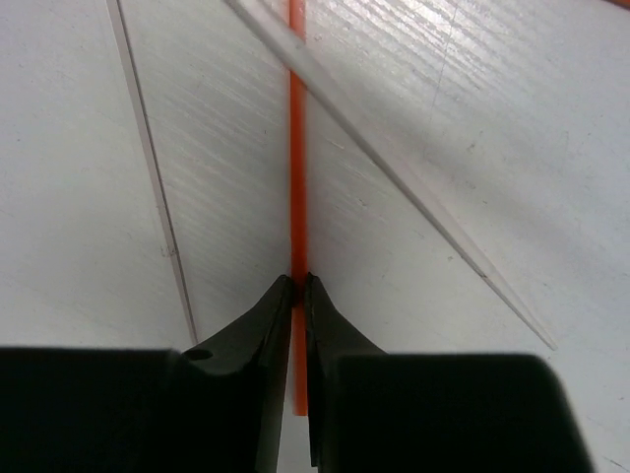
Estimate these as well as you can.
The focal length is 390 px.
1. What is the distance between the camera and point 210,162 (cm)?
Approximately 13.2 centimeters.
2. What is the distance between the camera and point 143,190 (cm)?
Approximately 13.7 centimeters.
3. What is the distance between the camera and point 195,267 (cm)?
Approximately 14.9 centimeters.
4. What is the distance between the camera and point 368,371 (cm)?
Approximately 3.4 centimeters.
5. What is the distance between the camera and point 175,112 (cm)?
Approximately 12.6 centimeters.
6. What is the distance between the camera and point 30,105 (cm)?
Approximately 12.7 centimeters.
